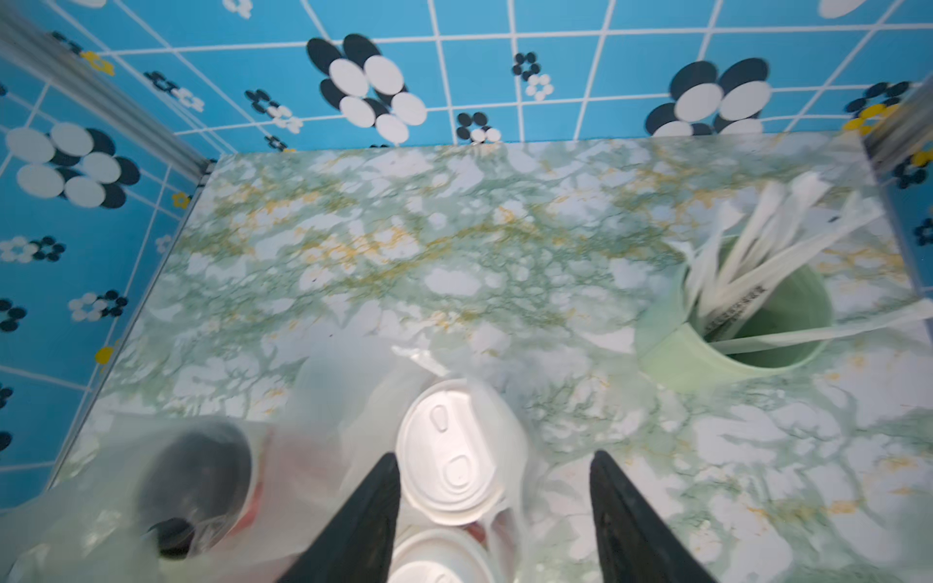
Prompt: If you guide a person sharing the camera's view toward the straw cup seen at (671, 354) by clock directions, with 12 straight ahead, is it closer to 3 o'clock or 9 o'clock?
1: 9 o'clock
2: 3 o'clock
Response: 2

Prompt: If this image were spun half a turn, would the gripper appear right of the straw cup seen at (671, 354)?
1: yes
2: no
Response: 1

